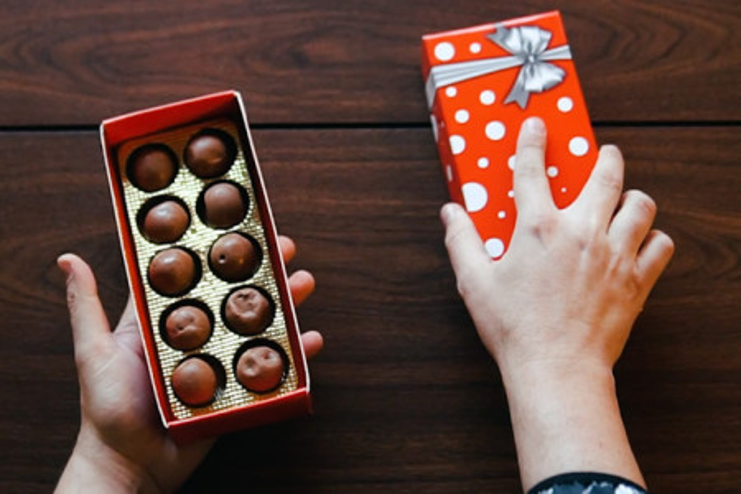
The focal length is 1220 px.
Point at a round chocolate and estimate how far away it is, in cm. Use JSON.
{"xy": [234, 257], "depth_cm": 69.5}
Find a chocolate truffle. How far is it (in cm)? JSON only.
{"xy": [247, 312], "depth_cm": 69.1}
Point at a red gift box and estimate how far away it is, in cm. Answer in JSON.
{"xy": [209, 285], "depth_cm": 70.1}
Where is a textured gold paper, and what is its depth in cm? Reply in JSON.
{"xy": [209, 280], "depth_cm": 70.2}
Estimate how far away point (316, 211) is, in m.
0.78
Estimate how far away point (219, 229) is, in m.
0.71
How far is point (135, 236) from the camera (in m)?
0.71
